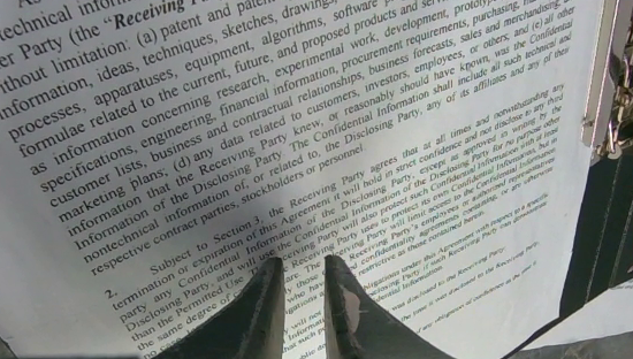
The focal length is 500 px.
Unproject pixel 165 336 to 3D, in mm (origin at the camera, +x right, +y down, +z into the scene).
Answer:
(-43, 45, 139)

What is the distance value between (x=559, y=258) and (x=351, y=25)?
168 mm

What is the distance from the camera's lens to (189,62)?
0.112 m

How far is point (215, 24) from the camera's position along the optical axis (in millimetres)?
111

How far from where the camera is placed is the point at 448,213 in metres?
0.178

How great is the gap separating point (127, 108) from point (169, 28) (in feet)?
0.065

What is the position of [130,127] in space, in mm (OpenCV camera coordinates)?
(-42, -12, 111)

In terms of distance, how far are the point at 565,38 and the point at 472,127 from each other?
0.044 metres

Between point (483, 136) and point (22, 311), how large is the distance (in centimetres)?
14.5

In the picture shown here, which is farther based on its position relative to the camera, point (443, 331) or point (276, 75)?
point (443, 331)

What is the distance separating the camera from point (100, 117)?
107 mm

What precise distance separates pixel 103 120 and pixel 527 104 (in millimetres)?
136

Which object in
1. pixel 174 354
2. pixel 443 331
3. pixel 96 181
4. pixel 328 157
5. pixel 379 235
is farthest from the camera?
pixel 443 331

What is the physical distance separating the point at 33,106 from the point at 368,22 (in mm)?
81

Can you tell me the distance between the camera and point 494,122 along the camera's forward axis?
0.169m

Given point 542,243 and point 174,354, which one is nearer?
point 174,354

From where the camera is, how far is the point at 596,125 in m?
0.195

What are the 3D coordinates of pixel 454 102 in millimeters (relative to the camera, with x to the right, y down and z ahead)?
(42, -24, 156)

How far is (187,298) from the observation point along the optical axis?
0.455 feet

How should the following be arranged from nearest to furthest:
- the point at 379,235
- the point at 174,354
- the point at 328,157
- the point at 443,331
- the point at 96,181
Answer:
the point at 174,354, the point at 96,181, the point at 328,157, the point at 379,235, the point at 443,331

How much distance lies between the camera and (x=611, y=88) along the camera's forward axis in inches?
7.39

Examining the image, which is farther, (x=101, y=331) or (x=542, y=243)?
(x=542, y=243)

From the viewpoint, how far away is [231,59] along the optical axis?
11.6 centimetres
